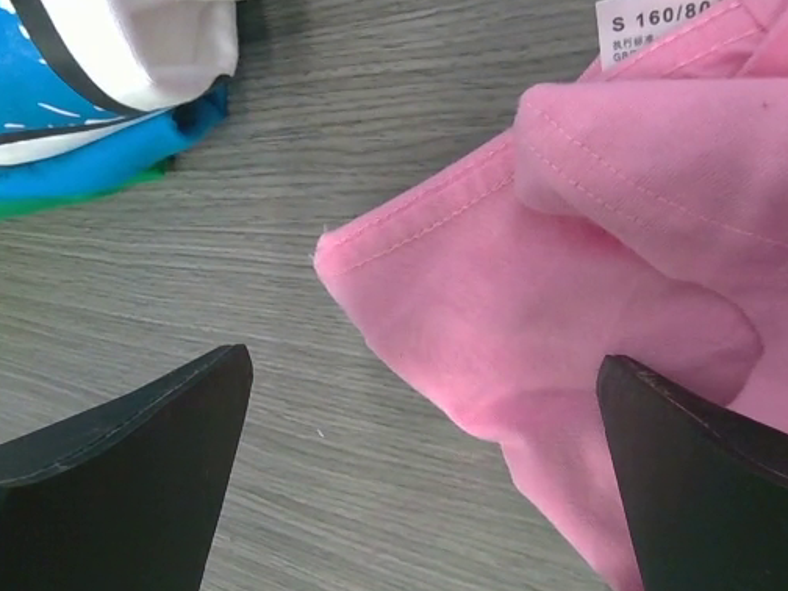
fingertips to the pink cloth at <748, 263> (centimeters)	7.5
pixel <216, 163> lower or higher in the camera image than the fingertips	higher
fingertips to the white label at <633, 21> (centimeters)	9.0
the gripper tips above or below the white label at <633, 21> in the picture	below
